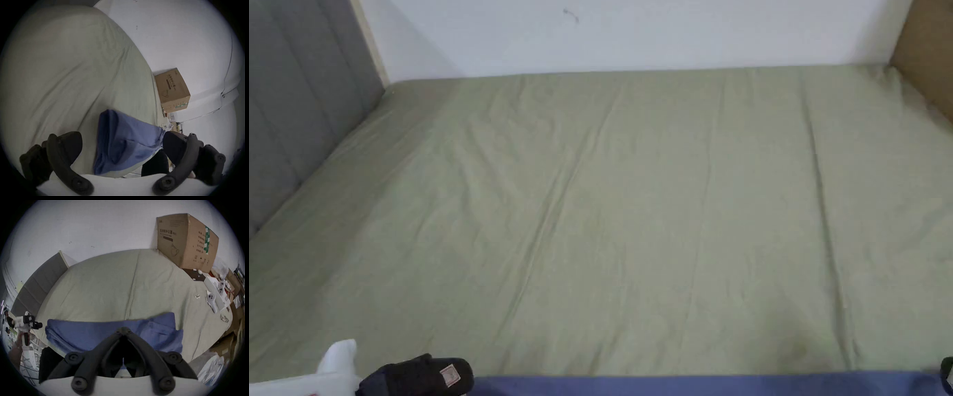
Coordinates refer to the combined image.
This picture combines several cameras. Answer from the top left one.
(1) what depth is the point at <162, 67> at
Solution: Around 108.8 centimeters
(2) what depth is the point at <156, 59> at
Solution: Around 98.1 centimeters
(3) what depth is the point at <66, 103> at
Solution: Around 12.4 centimeters
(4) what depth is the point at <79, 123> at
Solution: Around 13.4 centimeters
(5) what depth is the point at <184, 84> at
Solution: Around 83.9 centimeters
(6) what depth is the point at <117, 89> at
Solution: Around 28.4 centimeters
